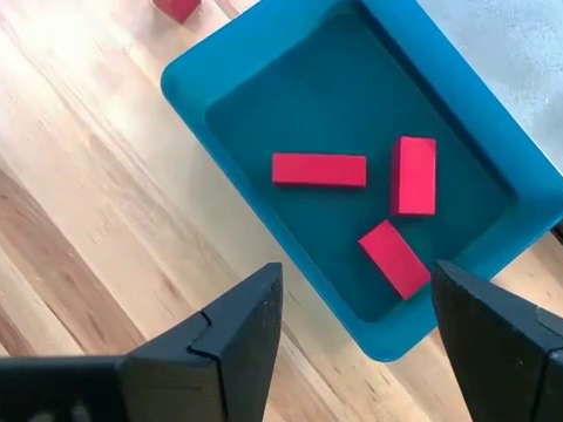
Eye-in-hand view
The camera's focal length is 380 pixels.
[INFO] estimated depth of the point at (x=443, y=56): 10.9 inches
[INFO] straight-line distance the point at (x=189, y=164) to the point at (x=233, y=128): 1.9 inches
[INFO] the point at (x=47, y=281) distance from the point at (x=85, y=300): 1.3 inches
[INFO] depth to the point at (x=233, y=128): 13.1 inches
[INFO] true distance the point at (x=370, y=63) to the point at (x=501, y=227): 7.2 inches
[INFO] depth reading for the point at (x=501, y=227): 12.0 inches
[INFO] the point at (x=47, y=281) camera depth: 12.9 inches
